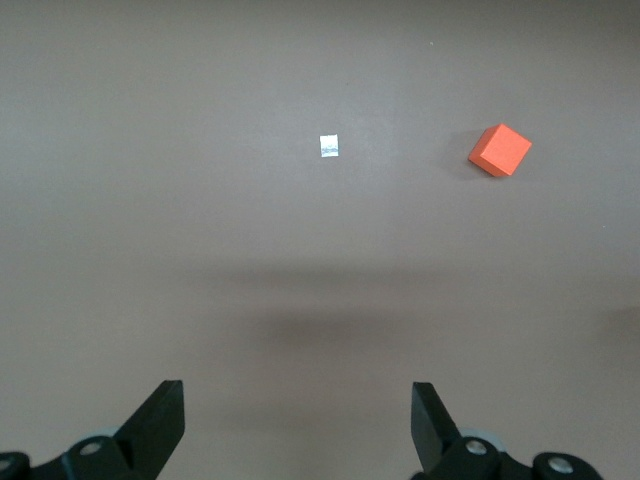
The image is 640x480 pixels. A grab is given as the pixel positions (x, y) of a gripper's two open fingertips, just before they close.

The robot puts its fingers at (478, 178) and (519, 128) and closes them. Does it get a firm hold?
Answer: Yes

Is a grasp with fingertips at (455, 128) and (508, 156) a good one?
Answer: No

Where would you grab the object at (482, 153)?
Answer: [[468, 137], [524, 163]]

